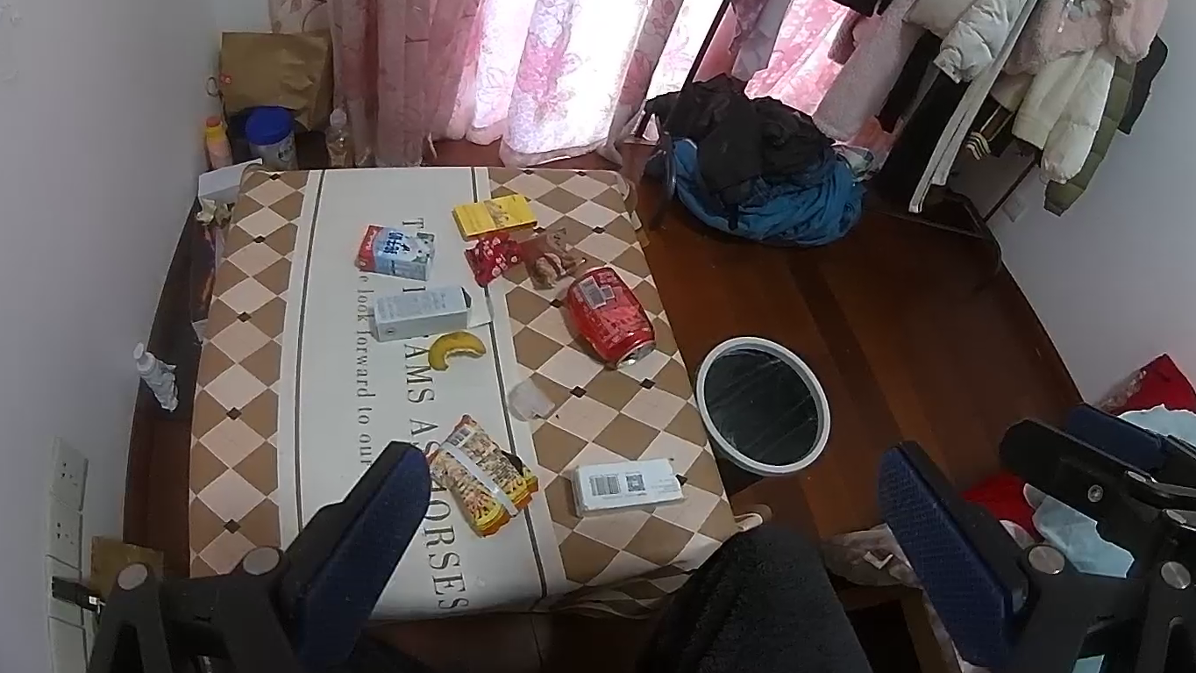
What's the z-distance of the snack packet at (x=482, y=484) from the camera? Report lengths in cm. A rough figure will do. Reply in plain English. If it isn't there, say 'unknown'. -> The depth is 44 centimeters.
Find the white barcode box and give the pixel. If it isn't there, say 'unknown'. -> (x=628, y=484)
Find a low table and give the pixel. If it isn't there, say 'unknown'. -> (x=254, y=394)
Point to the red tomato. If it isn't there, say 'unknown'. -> unknown
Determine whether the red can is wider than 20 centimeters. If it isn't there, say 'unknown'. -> no
